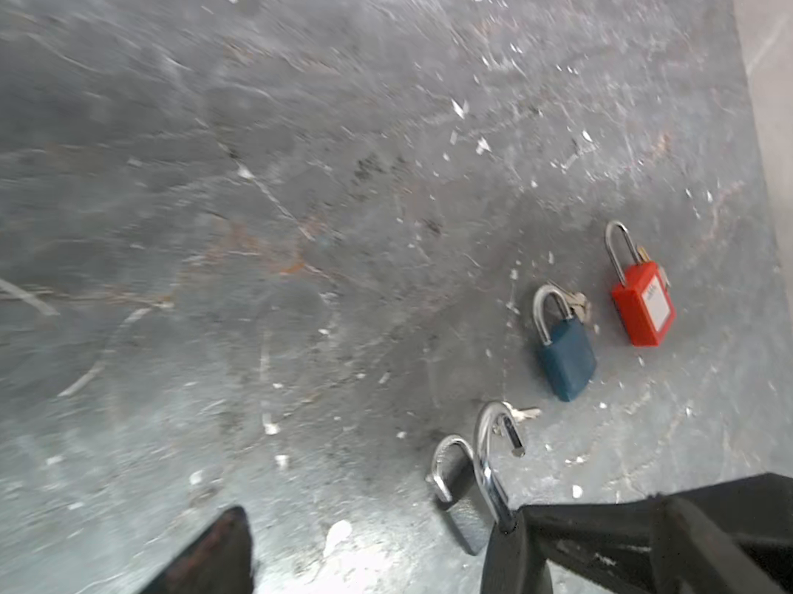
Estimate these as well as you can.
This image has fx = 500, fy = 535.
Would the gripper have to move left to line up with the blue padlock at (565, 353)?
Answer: nope
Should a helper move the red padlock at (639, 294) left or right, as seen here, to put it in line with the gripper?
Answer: left
